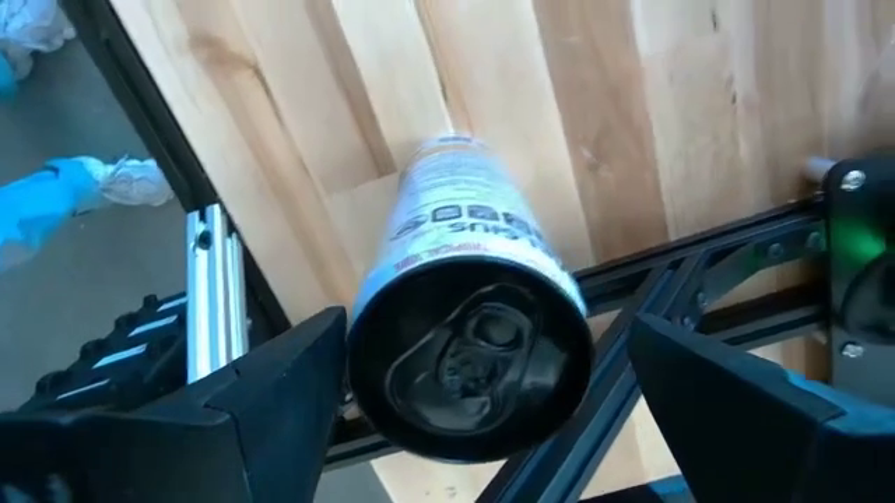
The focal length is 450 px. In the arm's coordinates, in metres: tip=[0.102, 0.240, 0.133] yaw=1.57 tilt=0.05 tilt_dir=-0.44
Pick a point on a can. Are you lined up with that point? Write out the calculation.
Can: at (470, 348)
Where the gripper would land: (500, 327)
Error right in the image ≈ -0.007 m
Error up in the image ≈ 0.002 m
Image right, in the arm's axes = (cos(yaw), sin(yaw)) = (cos(1.57), sin(1.57)) = (0.001, 1.000)
Image up, in the arm's axes = (-sin(yaw), cos(yaw)) = (-1.000, 0.001)
Move = error right * image right + error up * image up = -0.007 * (0.001, 1.000) + 0.002 * (-1.000, 0.001) = (-0.002, -0.007) m
Goal = tip + move = (0.102, 0.240) + (-0.002, -0.007) = (0.100, 0.233) m
Distance to move = sqrt((-0.002)^2 + (-0.007)^2) = 0.007 m
Lined up (within 0.02 m)? 0.007 < 0.02, so yes
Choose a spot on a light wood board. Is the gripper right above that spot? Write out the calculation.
Light wood board: at (653, 106)
Where the gripper would land: (500, 327)
Error right in the image ≈ 0.085 m
Error up in the image ≈ 0.037 m
Image right, in the arm's axes = (cos(yaw), sin(yaw)) = (cos(1.57), sin(1.57)) = (0.001, 1.000)
Image up, in the arm's axes = (-sin(yaw), cos(yaw)) = (-1.000, 0.001)
Move = error right * image right + error up * image up = 0.085 * (0.001, 1.000) + 0.037 * (-1.000, 0.001) = (-0.037, 0.085) m
Goal = tip + move = (0.102, 0.240) + (-0.037, 0.085) = (0.065, 0.325) m
Distance to move = sqrt((-0.037)^2 + 0.085^2) = 0.093 m
Lined up (within 0.02 m)? 0.093 >= 0.02, so no
